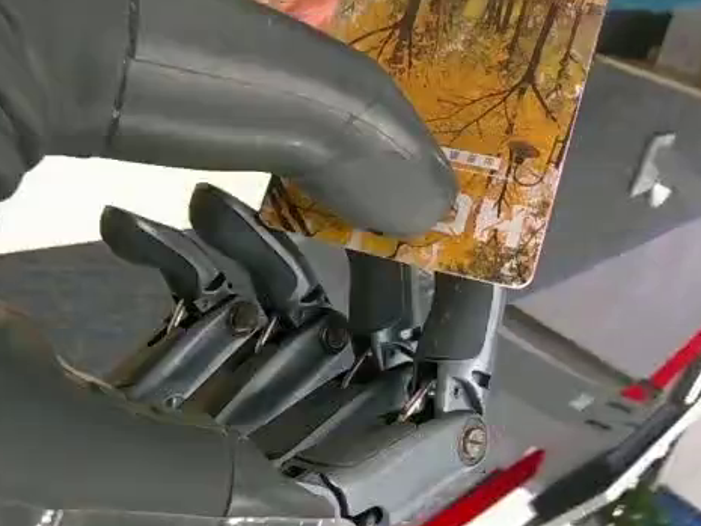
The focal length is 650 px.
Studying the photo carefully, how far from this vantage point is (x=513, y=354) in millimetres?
1418

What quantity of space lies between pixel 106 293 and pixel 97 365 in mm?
185

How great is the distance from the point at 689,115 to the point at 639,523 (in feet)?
8.732

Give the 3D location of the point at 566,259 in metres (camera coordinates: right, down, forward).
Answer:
(1.097, -0.016, 3.216)

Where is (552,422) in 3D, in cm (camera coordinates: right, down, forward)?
(38.6, 30.6, 120.1)

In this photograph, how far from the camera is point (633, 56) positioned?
8.500ft

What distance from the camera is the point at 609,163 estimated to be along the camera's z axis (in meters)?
3.057

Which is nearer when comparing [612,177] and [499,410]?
[499,410]

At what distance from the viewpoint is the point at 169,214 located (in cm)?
54.2

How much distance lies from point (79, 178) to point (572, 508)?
0.949 meters

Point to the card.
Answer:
[463, 86]

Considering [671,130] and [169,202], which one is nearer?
[169,202]

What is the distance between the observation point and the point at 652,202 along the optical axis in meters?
3.724

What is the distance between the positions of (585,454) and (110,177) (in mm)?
994

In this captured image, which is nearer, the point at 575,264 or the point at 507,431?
the point at 507,431

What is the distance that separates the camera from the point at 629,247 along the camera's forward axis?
3797 millimetres

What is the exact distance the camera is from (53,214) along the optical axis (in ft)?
1.569

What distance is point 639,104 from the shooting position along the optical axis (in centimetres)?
297.4
